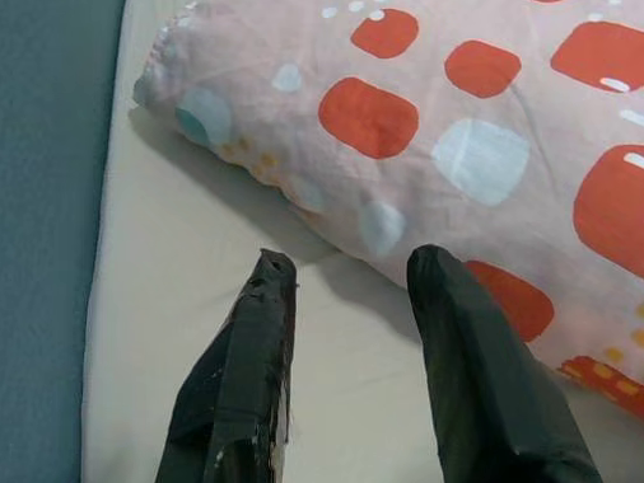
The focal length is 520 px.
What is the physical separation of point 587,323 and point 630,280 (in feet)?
0.100

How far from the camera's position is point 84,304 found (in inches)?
18.02

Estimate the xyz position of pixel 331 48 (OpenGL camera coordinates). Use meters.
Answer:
(0.007, 0.136, -0.364)

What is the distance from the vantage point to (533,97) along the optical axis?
0.297 m

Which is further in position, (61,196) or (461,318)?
(61,196)

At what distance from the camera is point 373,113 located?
337 mm

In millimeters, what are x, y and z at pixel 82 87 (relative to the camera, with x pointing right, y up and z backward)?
(-248, 159, -524)

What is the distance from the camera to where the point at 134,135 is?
0.531 metres

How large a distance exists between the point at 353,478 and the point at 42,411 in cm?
22.7

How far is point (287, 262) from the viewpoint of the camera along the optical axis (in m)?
0.107

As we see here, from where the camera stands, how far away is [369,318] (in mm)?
398

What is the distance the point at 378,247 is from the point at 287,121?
111mm

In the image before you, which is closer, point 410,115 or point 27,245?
point 410,115

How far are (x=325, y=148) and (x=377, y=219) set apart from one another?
0.199 feet

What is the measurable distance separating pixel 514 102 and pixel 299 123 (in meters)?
0.140

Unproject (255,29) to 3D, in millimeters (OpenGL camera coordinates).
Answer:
(-52, 166, -402)

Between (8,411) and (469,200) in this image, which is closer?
(469,200)

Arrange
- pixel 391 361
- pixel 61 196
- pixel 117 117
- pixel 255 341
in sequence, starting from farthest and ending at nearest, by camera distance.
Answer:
pixel 117 117, pixel 61 196, pixel 391 361, pixel 255 341

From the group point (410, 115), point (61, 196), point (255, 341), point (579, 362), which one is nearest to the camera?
point (255, 341)

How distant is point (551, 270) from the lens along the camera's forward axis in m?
0.276

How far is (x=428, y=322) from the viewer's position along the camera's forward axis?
9.3 centimetres

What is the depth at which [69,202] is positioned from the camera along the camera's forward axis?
0.460 m

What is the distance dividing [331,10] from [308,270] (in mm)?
200
